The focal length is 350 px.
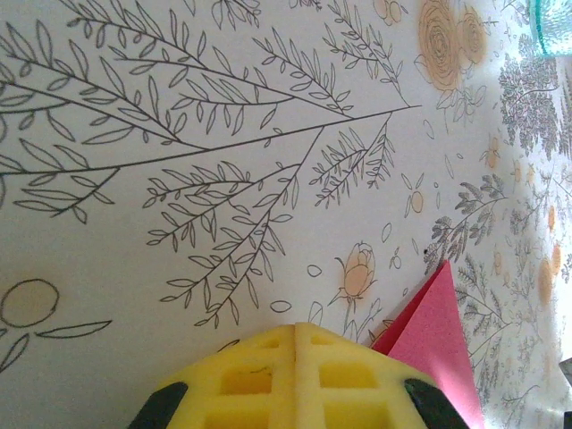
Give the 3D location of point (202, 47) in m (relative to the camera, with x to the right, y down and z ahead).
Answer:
(-0.021, -0.040, 0.082)

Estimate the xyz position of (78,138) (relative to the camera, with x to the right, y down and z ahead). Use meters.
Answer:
(-0.040, -0.015, 0.065)

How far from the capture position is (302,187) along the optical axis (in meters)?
0.10

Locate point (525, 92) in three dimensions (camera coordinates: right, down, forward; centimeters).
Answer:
(16.9, -8.8, 24.6)

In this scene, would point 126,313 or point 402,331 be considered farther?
point 402,331

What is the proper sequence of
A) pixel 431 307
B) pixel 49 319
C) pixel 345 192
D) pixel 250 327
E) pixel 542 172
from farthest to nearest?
1. pixel 542 172
2. pixel 431 307
3. pixel 345 192
4. pixel 250 327
5. pixel 49 319

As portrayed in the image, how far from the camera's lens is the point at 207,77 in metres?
0.08

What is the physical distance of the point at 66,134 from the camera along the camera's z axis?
0.06m

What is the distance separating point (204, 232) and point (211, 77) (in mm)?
37

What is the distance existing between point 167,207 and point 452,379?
0.505 ft

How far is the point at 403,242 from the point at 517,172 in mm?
151

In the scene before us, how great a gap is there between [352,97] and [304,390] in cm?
9.3

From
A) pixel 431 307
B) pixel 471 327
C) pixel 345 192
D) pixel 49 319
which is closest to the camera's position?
pixel 49 319

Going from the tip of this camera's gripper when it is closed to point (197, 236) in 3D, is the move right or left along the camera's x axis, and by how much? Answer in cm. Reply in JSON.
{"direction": "left", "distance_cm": 2.3}

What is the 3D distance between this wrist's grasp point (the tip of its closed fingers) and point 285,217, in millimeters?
34

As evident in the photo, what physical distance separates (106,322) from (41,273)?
0.01m

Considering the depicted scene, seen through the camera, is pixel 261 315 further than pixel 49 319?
Yes

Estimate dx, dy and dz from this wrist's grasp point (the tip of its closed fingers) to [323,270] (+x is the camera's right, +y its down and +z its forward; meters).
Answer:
(0.009, -0.017, 0.015)

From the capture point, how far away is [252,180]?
91mm

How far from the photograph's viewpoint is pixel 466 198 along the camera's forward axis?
7.04 inches

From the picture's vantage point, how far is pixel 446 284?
0.519ft

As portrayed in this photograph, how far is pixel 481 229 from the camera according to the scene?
0.19 meters

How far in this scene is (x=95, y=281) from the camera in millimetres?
67

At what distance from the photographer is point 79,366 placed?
6.5cm

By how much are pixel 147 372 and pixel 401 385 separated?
5.1cm

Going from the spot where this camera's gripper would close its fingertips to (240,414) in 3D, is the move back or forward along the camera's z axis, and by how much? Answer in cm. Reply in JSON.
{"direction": "back", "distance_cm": 3.4}

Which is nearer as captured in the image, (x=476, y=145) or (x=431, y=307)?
(x=431, y=307)
